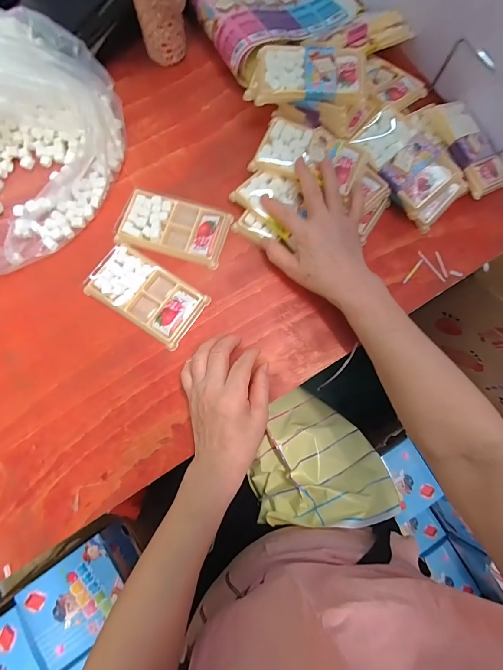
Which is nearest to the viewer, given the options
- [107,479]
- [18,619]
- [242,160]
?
[107,479]

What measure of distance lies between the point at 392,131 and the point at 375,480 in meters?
0.47

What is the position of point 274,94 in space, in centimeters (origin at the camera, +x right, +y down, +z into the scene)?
(2.9, -30.3, 40.0)

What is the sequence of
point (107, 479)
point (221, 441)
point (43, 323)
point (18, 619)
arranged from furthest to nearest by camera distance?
point (18, 619), point (43, 323), point (107, 479), point (221, 441)

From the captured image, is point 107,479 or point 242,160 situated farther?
point 242,160

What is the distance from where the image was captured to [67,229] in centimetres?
41.0

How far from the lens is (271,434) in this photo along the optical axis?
463 mm

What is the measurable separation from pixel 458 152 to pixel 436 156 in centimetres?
5.2

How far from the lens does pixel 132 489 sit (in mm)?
356

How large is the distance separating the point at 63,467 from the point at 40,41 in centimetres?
54.6

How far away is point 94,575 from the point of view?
56.6 cm

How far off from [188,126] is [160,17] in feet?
0.40

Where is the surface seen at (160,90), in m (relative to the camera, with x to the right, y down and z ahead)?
(-0.134, -0.359, 0.468)

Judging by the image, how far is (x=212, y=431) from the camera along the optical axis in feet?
1.02

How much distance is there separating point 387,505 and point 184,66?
2.347 feet

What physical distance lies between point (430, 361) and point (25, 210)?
1.701 feet

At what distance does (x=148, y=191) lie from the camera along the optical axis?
1.402ft

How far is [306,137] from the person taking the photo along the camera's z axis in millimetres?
407

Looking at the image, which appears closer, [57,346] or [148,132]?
[57,346]

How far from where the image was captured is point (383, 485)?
0.47 metres

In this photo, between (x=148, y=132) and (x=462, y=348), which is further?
(x=462, y=348)

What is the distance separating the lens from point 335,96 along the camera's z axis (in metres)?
0.40

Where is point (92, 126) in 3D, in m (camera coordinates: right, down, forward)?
(-0.200, -0.263, 0.400)
